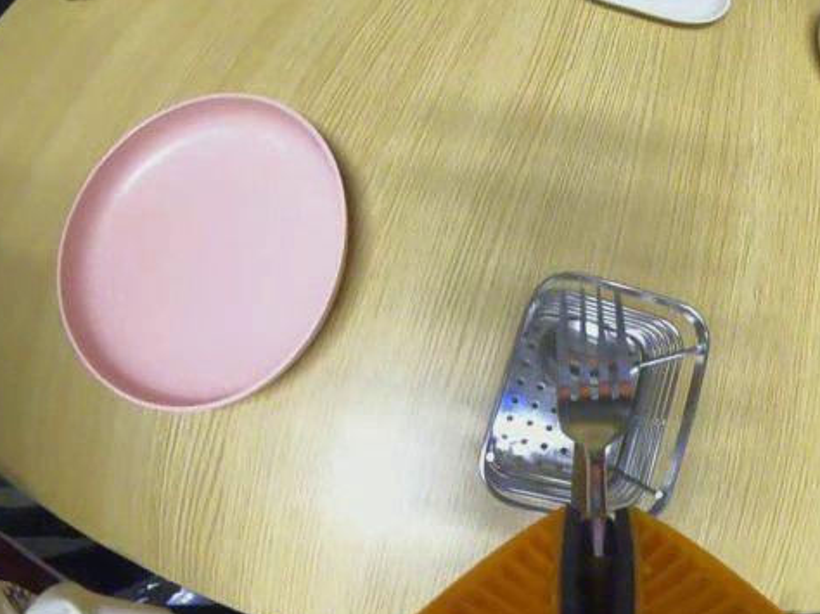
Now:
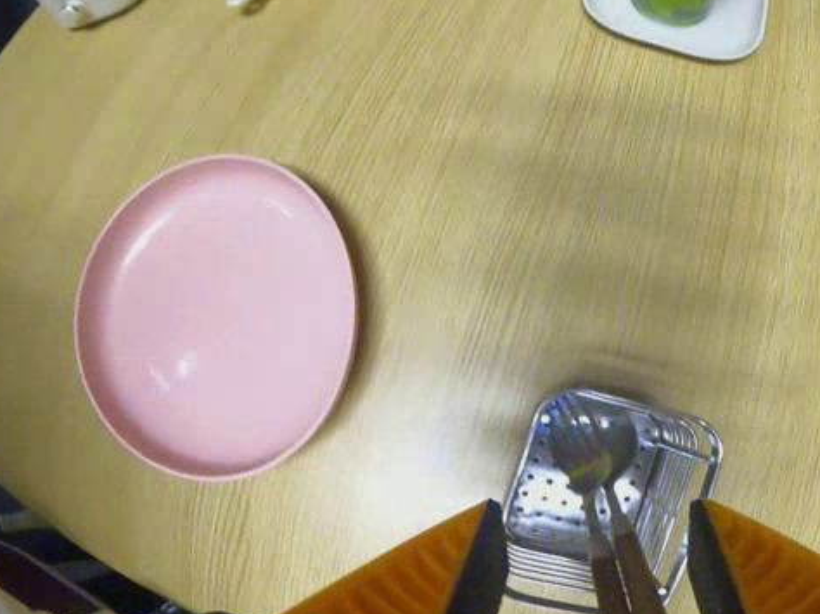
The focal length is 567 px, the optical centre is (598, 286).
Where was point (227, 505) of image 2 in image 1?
[202, 441]
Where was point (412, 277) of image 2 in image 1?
[400, 208]
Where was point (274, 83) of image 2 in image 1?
[271, 39]
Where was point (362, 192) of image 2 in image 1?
[353, 132]
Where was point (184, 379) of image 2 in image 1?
[167, 310]
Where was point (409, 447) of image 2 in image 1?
[392, 371]
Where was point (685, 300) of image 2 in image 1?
[662, 232]
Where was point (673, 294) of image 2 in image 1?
[650, 227]
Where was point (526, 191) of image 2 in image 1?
[510, 132]
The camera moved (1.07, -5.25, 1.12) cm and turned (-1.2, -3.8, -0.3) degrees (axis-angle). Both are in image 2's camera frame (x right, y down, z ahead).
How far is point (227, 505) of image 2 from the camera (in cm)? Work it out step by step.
Match in image 1: (202, 441)
Lens distortion: too large to triangulate
Depth by eye ≈ 24.9 cm
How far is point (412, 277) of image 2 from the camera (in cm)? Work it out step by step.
Match in image 1: (400, 208)
Lens distortion: too large to triangulate
Depth by eye ≈ 30.4 cm
